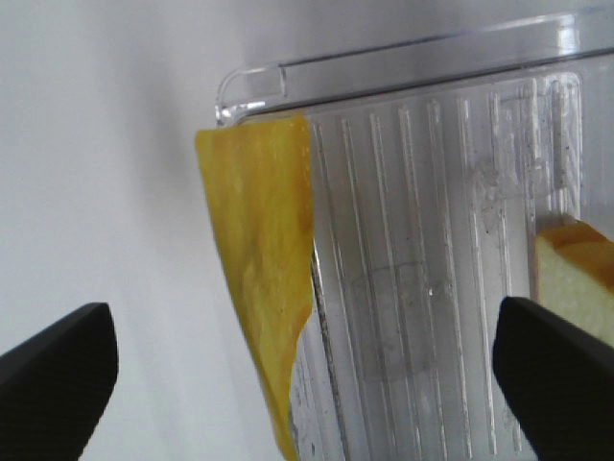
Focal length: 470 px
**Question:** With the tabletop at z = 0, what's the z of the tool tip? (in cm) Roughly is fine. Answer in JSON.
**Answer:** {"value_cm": 8}

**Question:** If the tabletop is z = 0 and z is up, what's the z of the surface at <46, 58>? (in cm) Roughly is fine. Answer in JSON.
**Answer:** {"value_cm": 0}

